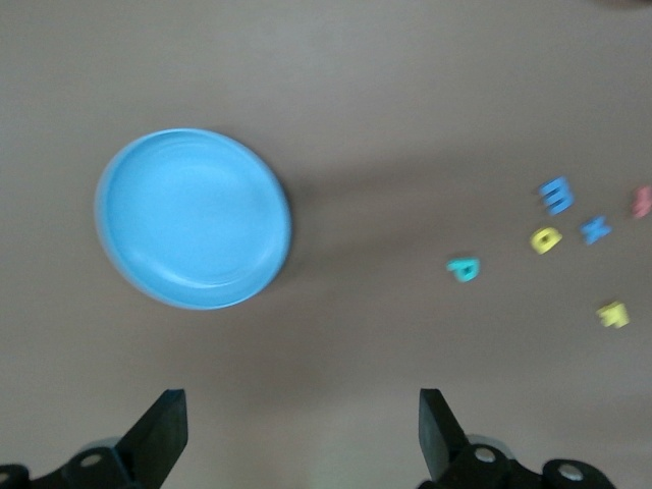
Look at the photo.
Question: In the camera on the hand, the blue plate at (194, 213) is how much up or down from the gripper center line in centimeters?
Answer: Up 7.7 centimeters.

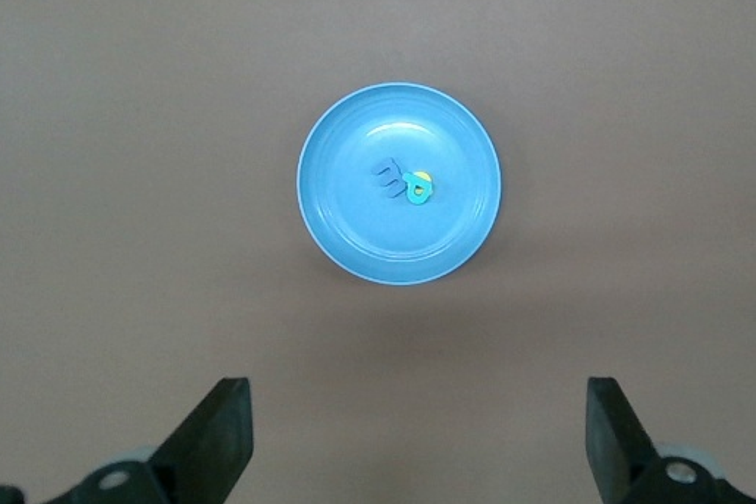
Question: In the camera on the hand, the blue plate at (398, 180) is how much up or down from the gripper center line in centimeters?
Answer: Up 2.2 centimeters.

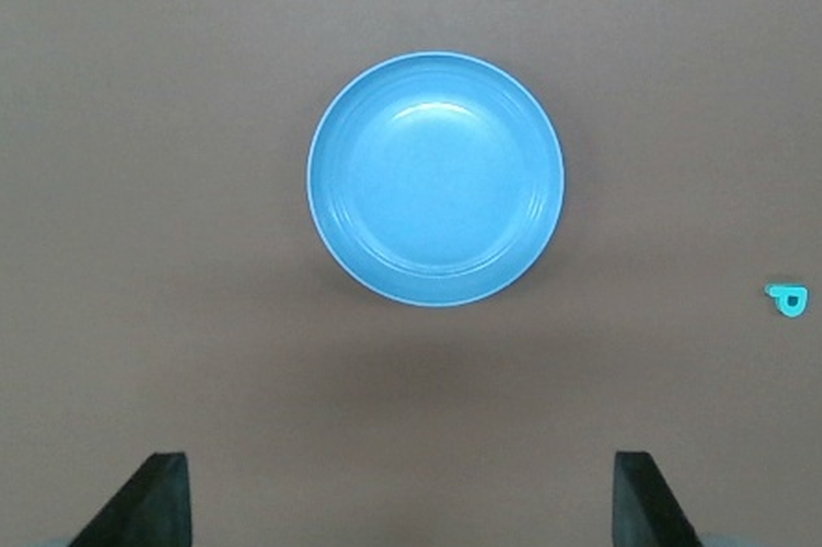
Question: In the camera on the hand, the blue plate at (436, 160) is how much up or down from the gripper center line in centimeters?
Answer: Up 5.6 centimeters.

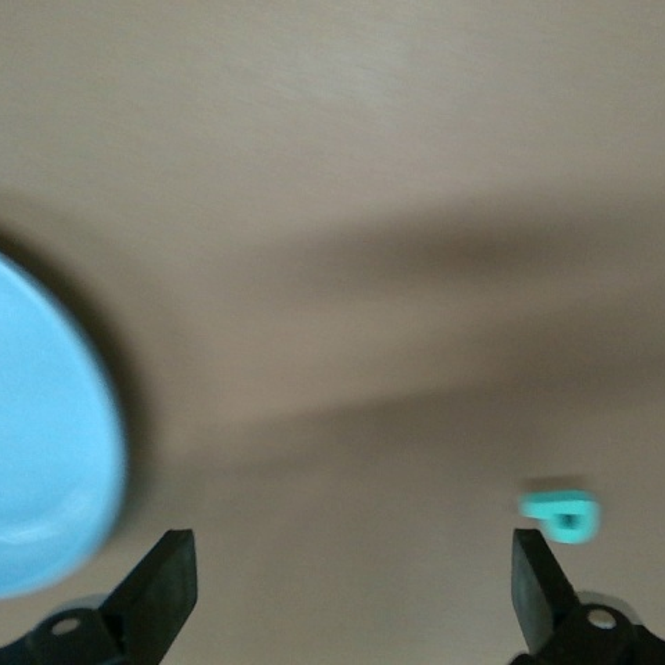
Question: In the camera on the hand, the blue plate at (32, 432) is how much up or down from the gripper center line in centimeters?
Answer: Up 0.9 centimeters.

